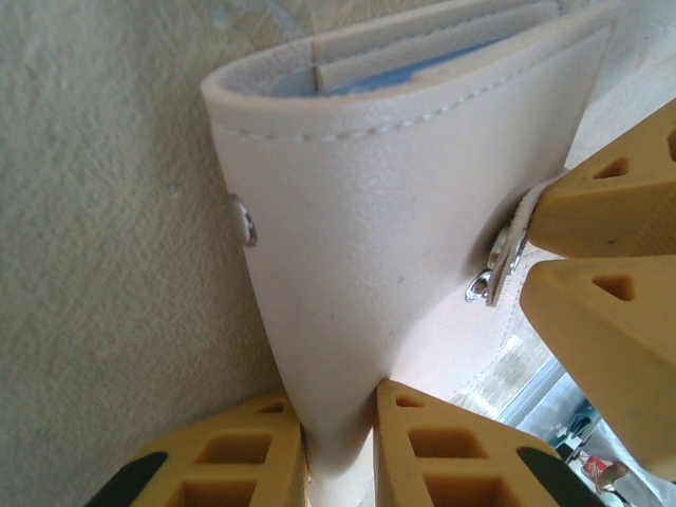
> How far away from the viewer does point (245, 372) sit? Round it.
Approx. 3 inches.
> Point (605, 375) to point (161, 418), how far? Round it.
Approx. 3 inches.
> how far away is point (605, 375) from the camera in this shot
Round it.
Approx. 3 inches.
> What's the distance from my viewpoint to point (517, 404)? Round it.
Approx. 11 inches.
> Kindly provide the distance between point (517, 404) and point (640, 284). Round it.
Approx. 10 inches.
